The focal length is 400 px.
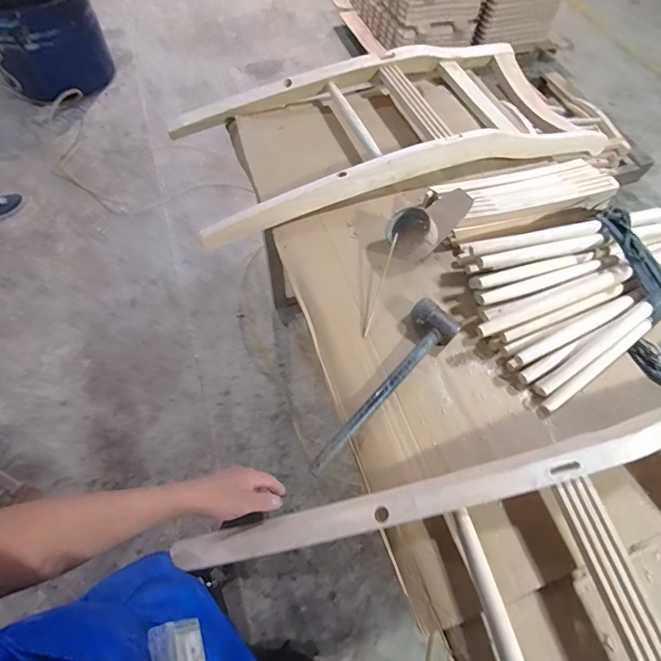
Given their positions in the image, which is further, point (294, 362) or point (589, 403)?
point (294, 362)

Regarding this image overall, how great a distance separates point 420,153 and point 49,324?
1.52 m

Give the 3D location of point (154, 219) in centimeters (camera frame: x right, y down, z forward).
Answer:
(-77.0, -48.7, 174.5)

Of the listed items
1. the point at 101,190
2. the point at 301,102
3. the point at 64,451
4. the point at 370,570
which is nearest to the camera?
the point at 301,102

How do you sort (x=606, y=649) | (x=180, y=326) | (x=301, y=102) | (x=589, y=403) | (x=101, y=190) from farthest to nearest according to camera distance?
(x=101, y=190) → (x=180, y=326) → (x=301, y=102) → (x=589, y=403) → (x=606, y=649)

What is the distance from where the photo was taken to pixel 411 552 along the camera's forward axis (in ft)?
1.73

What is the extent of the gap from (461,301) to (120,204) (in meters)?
1.75

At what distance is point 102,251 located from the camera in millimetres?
1676

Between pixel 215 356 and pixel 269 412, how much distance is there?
30.6cm

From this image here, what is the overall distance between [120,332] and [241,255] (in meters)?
0.55

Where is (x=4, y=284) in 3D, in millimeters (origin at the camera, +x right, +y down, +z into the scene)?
(-1346, -190, 1646)

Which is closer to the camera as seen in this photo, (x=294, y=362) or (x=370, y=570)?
(x=370, y=570)

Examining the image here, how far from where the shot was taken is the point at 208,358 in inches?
59.21

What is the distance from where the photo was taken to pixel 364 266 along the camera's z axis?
0.74 metres

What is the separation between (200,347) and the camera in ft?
4.99

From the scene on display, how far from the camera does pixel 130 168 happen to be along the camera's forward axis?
1904 millimetres

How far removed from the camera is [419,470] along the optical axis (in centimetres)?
56.0

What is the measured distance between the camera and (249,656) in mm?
488

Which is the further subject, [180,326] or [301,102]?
[180,326]

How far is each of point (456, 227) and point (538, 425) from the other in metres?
0.37

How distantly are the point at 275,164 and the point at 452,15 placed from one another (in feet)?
6.62

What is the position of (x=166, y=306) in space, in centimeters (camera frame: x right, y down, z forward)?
(-65.0, -9.7, 158.5)

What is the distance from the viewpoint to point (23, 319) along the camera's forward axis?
5.108ft
